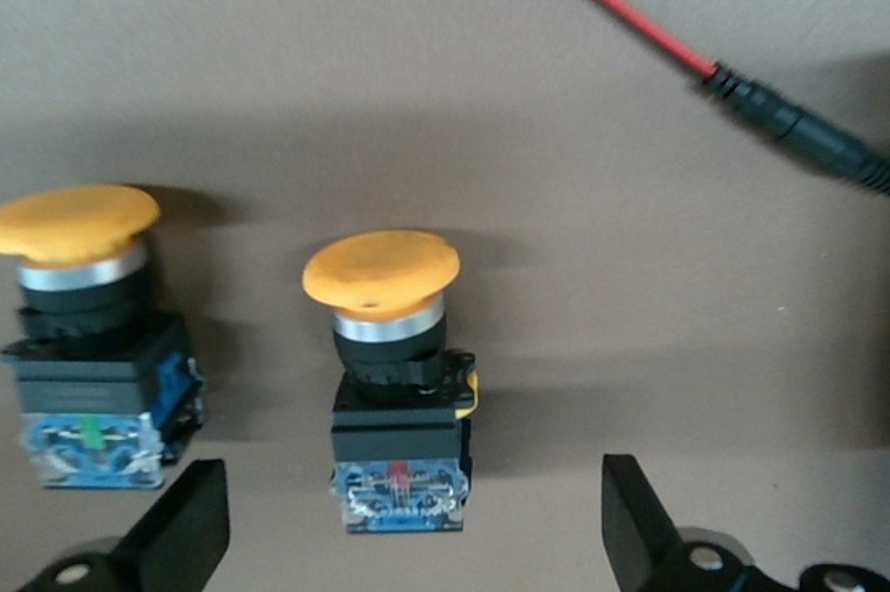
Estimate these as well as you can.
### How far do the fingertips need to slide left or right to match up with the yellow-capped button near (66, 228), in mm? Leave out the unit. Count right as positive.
-82

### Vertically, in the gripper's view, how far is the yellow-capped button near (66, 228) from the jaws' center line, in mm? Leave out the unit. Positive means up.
64

